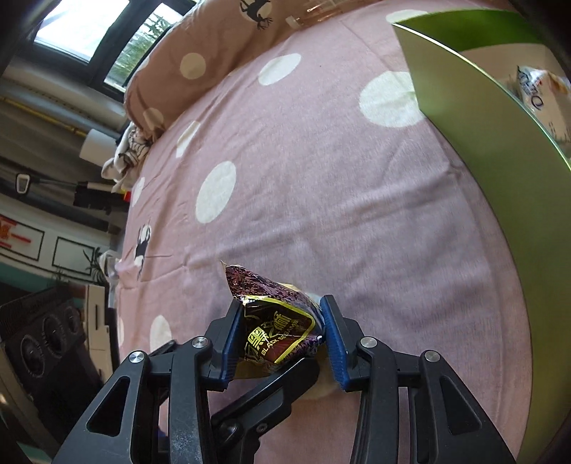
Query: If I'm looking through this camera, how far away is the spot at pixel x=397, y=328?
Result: 0.097 m
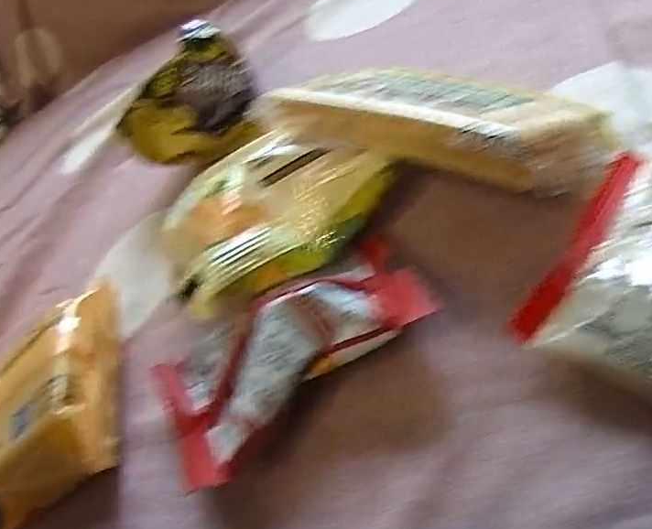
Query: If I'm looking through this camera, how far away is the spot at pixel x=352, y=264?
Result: 0.167 m
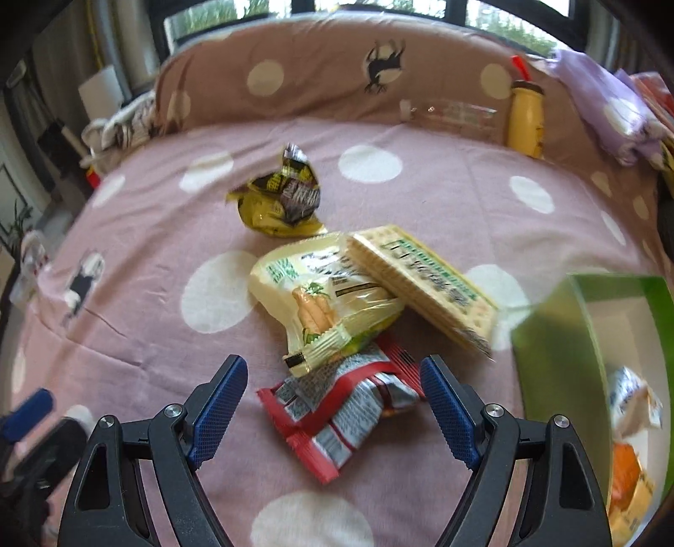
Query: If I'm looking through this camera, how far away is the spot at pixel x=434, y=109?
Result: 0.317 m
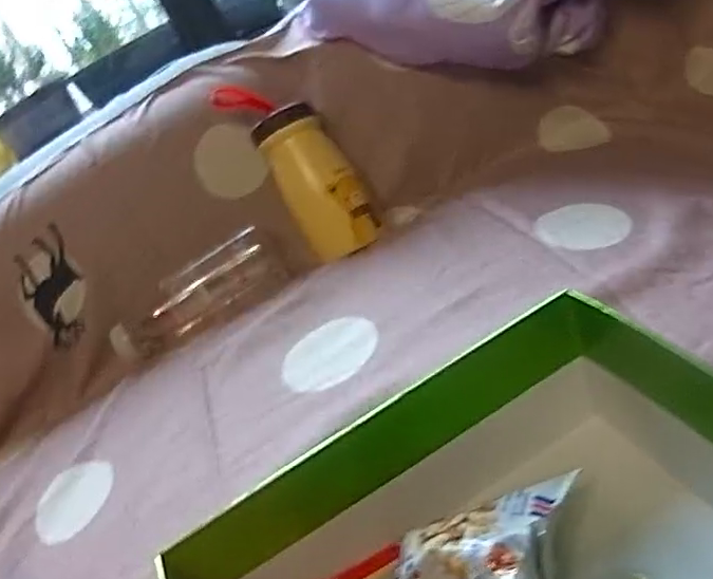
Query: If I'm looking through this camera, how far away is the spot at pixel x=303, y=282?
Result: 0.521 m
